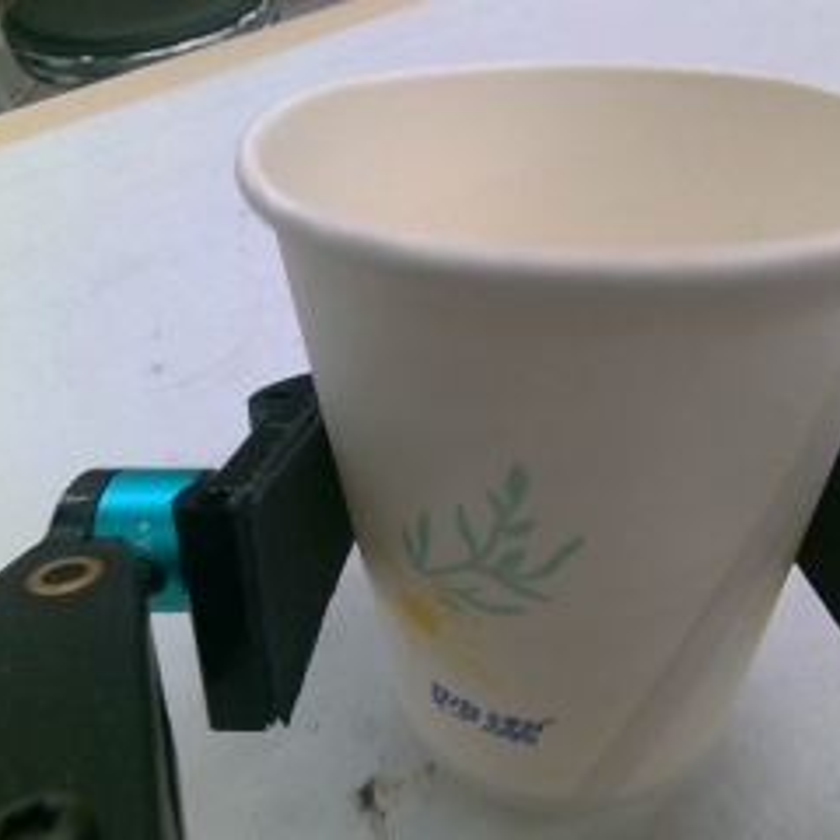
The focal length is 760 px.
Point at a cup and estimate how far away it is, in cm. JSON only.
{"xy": [540, 481], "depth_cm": 6.2}
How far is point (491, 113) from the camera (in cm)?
8.8
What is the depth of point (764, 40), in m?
0.292
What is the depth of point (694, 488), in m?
0.063
